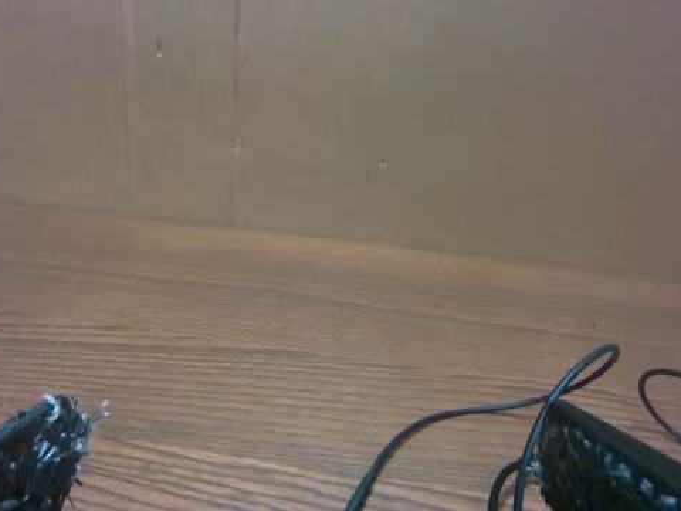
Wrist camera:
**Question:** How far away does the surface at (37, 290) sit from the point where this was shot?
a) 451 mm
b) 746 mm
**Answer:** a

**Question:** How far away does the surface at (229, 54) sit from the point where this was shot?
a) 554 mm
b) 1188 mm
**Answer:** a

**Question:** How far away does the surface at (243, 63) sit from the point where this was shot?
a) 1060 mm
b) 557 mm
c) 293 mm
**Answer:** b

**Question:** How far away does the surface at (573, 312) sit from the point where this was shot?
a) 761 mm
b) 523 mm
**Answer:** b

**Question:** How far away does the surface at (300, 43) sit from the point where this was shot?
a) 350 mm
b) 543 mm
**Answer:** b

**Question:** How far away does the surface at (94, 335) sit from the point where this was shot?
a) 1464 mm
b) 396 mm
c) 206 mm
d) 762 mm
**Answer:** b

